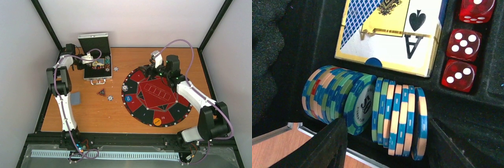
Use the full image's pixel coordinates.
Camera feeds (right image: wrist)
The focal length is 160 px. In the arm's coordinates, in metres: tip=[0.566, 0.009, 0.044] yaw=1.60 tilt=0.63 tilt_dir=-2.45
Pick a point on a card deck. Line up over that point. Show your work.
Card deck: at (389, 18)
Spot straight below the gripper: (386, 128)
Offset right in the image: about 0.003 m
Offset up in the image: about 0.065 m
Image right, in the arm's axes = (cos(yaw), sin(yaw)) = (cos(1.60), sin(1.60)) = (-0.029, 1.000)
Image up, in the arm's axes = (-sin(yaw), cos(yaw)) = (-1.000, -0.029)
Move = offset right * image right + offset up * image up = 0.003 * (-0.029, 1.000) + 0.065 * (-1.000, -0.029) = (-0.065, 0.001) m
Target = tip + move = (0.566, 0.009) + (-0.065, 0.001) = (0.501, 0.010) m
Length of the move = sqrt((-0.065)^2 + 0.001^2) = 0.065 m
Already lined up (within 0.02 m)? 0.065 >= 0.02, so no
